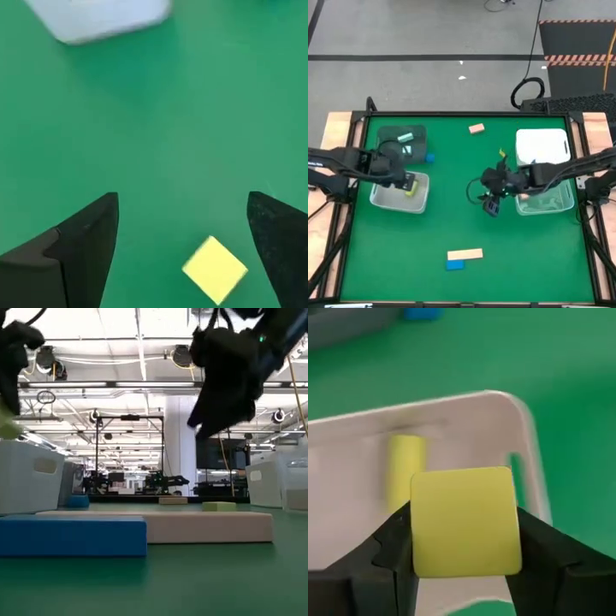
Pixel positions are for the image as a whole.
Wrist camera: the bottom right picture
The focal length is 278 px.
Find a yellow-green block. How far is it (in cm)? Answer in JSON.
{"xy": [465, 521], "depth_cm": 7.7}
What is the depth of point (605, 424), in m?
0.301
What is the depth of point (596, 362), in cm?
29.4
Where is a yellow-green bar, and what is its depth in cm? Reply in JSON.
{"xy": [404, 466], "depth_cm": 20.4}
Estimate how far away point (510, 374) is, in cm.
26.3
